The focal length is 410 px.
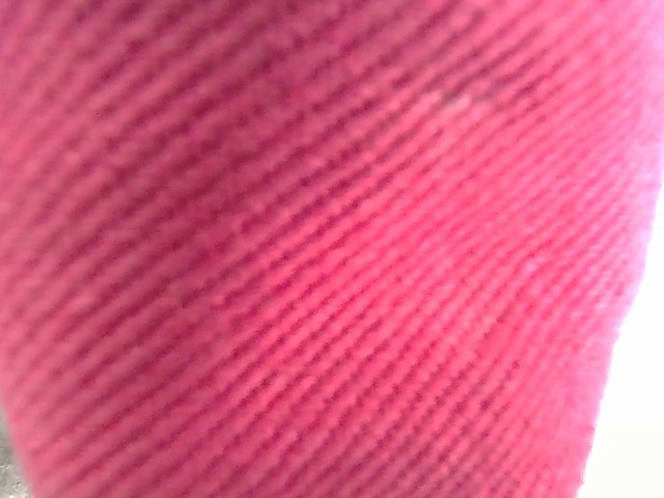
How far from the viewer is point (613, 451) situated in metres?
0.386

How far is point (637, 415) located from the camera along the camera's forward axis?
1.307 feet

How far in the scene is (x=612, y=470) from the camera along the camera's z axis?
38.4 centimetres

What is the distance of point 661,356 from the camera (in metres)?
0.411

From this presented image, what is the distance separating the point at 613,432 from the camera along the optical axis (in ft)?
1.266

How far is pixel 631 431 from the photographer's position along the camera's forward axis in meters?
0.395

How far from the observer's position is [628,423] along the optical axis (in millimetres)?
394

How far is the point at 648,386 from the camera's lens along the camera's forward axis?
1.333 ft
